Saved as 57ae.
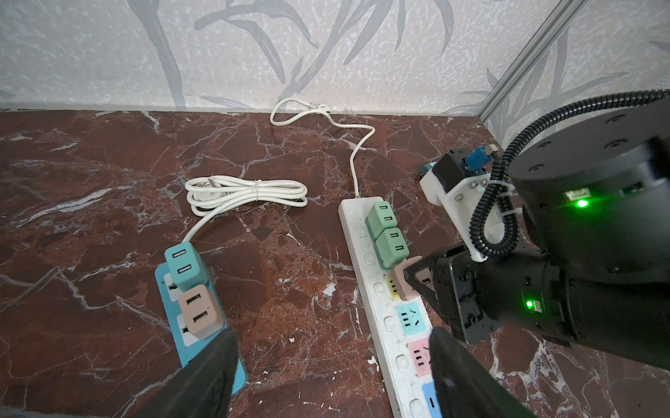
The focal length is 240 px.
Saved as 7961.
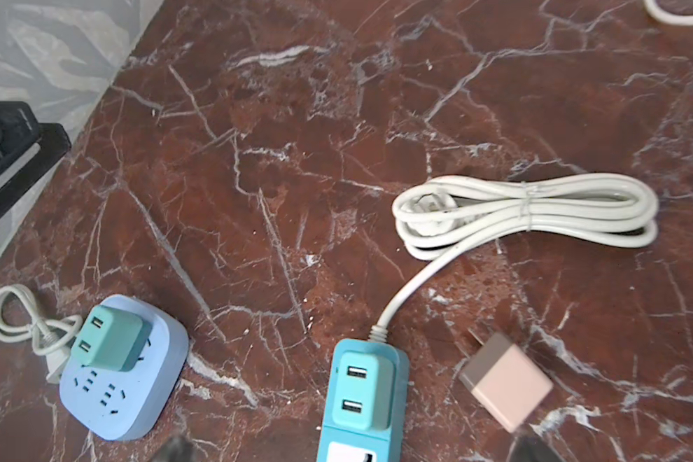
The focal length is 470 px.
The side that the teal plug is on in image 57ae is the left.
